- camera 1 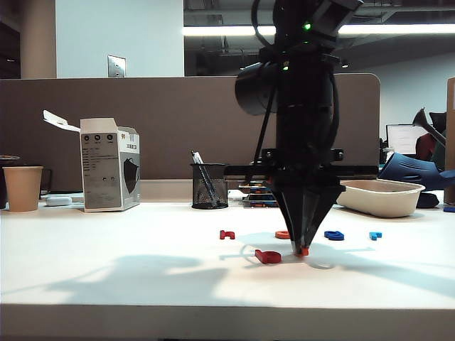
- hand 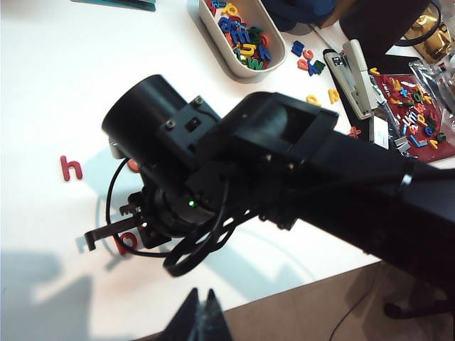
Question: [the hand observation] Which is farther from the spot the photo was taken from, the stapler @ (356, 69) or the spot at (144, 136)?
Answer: The stapler @ (356, 69).

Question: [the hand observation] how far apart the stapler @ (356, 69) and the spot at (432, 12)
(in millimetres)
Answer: 437mm.

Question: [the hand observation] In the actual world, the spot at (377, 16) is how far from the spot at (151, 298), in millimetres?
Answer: 721mm.

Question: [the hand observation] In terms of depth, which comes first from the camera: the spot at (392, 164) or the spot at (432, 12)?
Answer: The spot at (392, 164).

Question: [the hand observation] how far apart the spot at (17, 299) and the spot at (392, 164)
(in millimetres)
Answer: 371mm.

